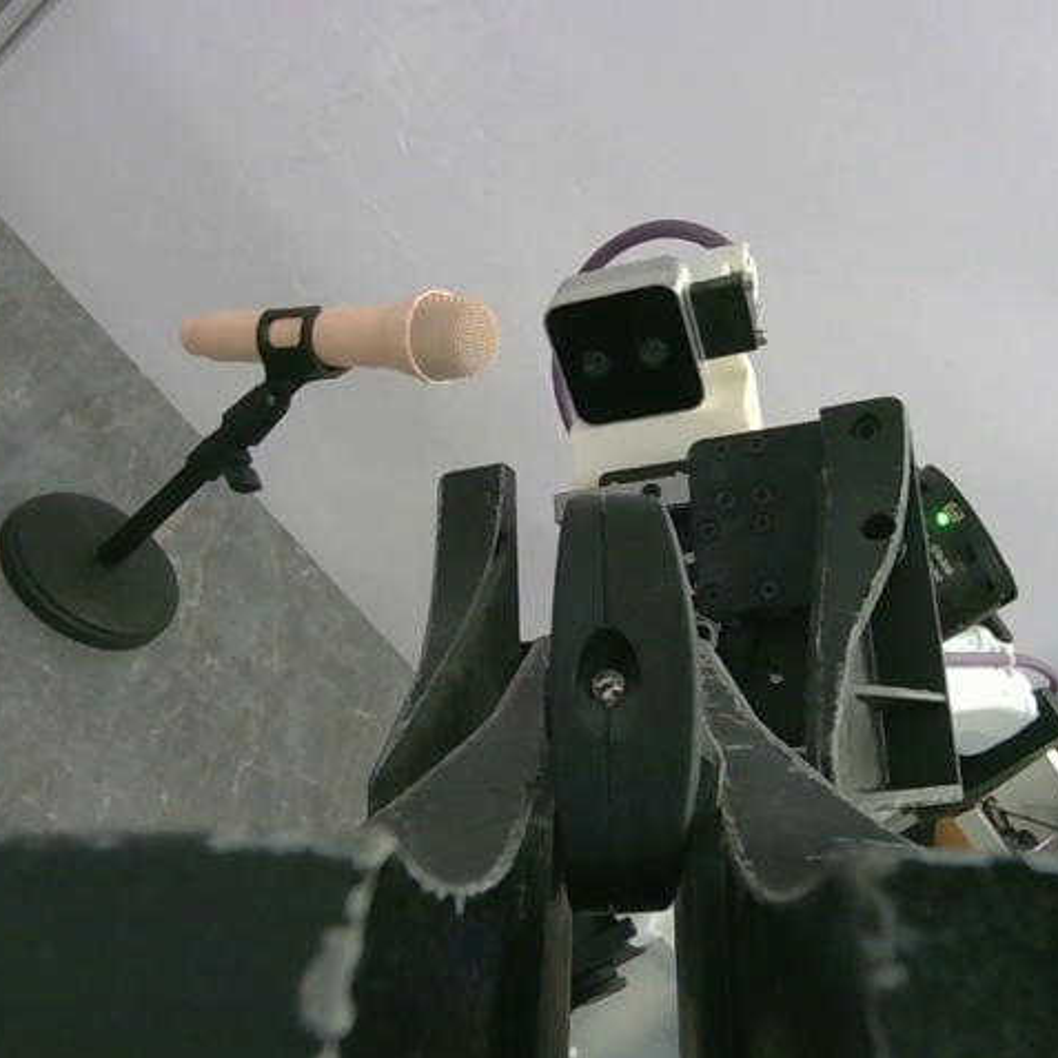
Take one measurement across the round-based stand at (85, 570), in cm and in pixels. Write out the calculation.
Physical size ≈ 11.3 cm
Endpoints: (17, 507), (156, 635)
Size in pixels = √((156 - 17)² + (635 - 507)²) = 189 px
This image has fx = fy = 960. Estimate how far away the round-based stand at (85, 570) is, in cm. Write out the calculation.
Depth = focal length × physical size / size in pixels = 960 × 11.3 / 189 = 57.4 cm
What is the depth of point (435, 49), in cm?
75.6
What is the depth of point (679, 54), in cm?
74.7
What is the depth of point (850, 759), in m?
0.203
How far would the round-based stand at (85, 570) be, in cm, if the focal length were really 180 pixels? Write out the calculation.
Depth = focal length × physical size / size in pixels = 180 × 11.3 / 189 = 10.8 cm
